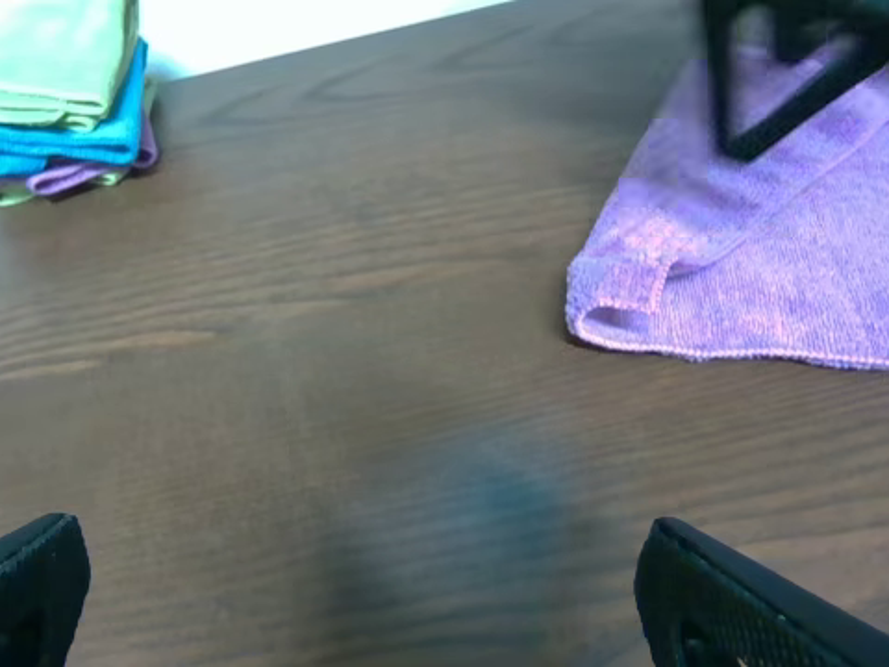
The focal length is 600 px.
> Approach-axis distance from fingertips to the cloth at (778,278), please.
The approach depth from the fingertips to the cloth at (778,278) is about 20.1 cm.
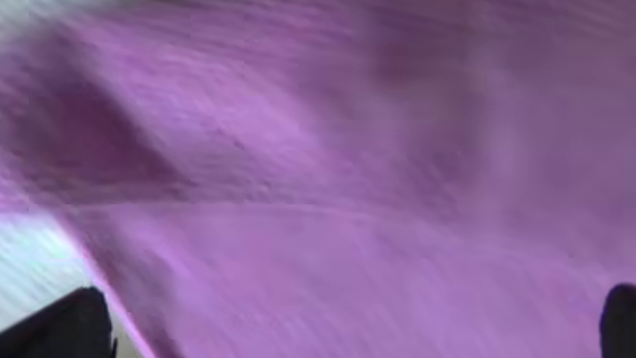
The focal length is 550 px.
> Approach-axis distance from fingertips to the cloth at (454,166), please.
The approach depth from the fingertips to the cloth at (454,166) is about 7.7 cm.
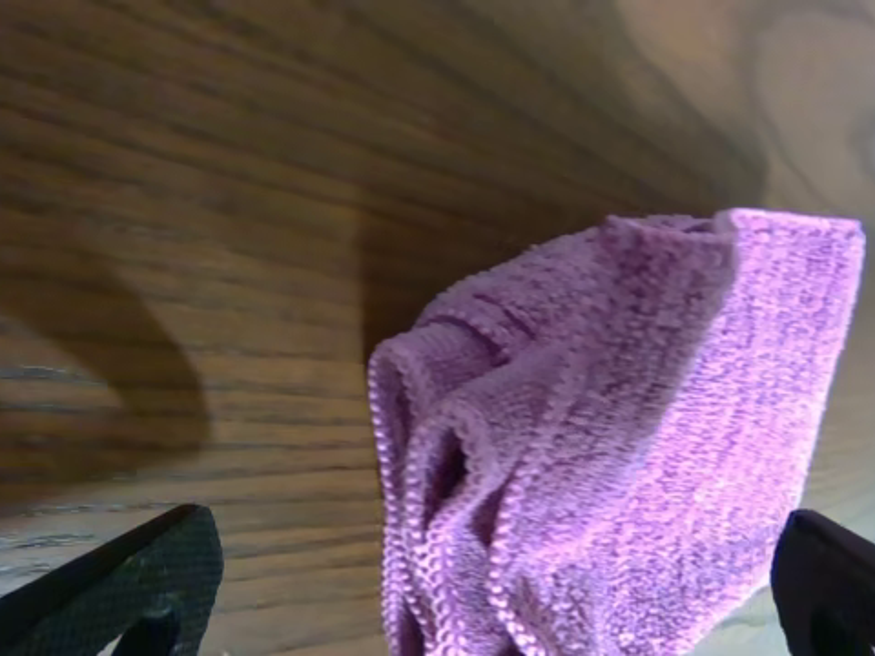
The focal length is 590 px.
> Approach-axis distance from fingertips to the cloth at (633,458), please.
The approach depth from the fingertips to the cloth at (633,458) is about 2.1 cm.
